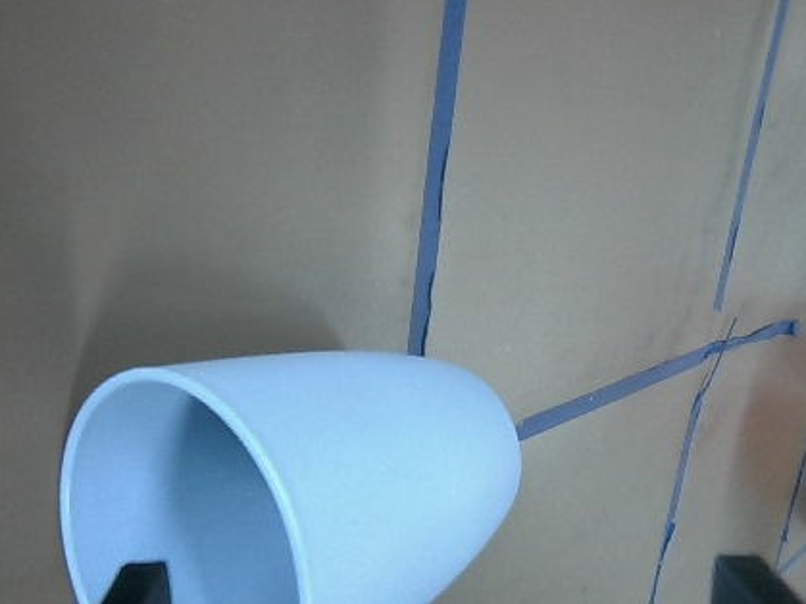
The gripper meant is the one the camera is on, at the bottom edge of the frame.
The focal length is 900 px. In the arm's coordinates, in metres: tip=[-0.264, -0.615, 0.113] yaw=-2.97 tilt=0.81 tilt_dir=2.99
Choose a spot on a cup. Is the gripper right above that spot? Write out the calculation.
Cup: at (314, 493)
Going straight down, the gripper lands at: (362, 527)
Error right in the image ~ -0.007 m
Error up in the image ~ 0.010 m
Image right, in the arm's axes = (cos(yaw), sin(yaw)) = (cos(-2.97), sin(-2.97)) = (-0.985, -0.171)
Image up, in the arm's axes = (-sin(yaw), cos(yaw)) = (0.171, -0.985)
Move = error right * image right + error up * image up = -0.007 * (-0.985, -0.171) + 0.010 * (0.171, -0.985) = (0.009, -0.009) m
Target = tip + move = (-0.264, -0.615) + (0.009, -0.009) = (-0.255, -0.624) m
Distance to move = sqrt(0.009**2 + (-0.009)**2) = 0.013 m
Lined up (within 0.02 m)? 0.013 < 0.02, so yes
